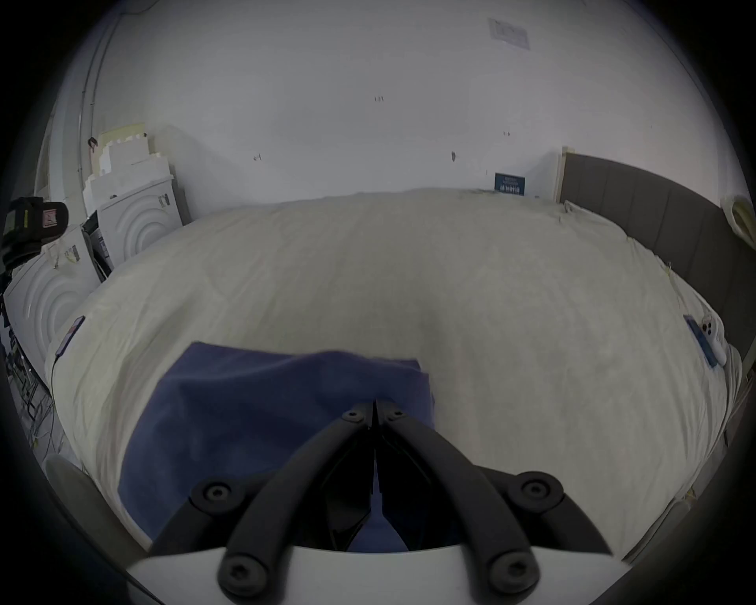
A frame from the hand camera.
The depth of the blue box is 913 mm.
